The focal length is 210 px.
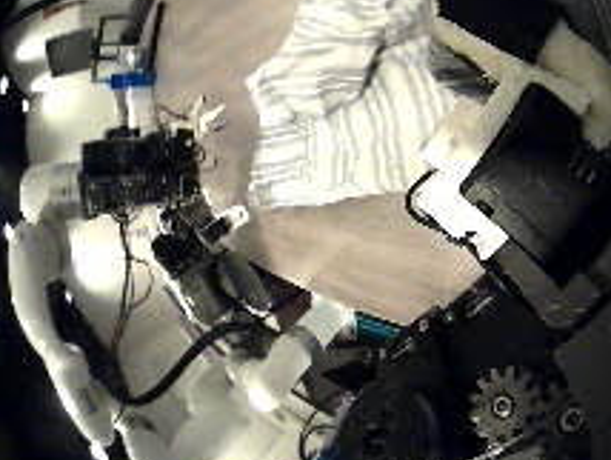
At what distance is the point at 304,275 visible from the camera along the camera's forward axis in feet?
1.540

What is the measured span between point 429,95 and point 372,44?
0.087 meters

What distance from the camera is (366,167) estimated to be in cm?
25.2

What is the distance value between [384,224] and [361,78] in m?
0.193

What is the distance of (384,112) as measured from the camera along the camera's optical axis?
20.7 centimetres

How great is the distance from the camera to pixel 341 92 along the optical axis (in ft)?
0.733

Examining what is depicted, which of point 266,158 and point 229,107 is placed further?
point 229,107

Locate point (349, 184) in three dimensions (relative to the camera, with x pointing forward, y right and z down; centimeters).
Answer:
(27.4, 5.7, -6.0)

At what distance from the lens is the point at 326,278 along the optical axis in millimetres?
422

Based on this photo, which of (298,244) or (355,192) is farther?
(298,244)

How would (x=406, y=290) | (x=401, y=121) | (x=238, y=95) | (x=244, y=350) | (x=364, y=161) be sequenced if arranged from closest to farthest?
(x=401, y=121)
(x=364, y=161)
(x=406, y=290)
(x=238, y=95)
(x=244, y=350)

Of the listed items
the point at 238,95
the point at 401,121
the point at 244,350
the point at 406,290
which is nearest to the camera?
the point at 401,121

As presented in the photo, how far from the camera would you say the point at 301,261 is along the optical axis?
453 millimetres

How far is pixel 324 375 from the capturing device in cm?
52.4

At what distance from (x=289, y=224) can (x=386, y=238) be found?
0.200m

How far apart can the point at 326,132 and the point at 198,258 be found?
0.768 feet

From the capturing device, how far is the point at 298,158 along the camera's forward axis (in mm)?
306

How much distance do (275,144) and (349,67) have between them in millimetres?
163

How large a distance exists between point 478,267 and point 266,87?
1.246ft

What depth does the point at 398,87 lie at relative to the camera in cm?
18.4

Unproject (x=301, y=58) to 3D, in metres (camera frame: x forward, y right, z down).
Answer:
(0.219, -0.016, -0.210)

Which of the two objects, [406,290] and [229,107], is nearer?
[406,290]

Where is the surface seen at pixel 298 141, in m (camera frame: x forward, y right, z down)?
(0.295, -0.014, -0.126)
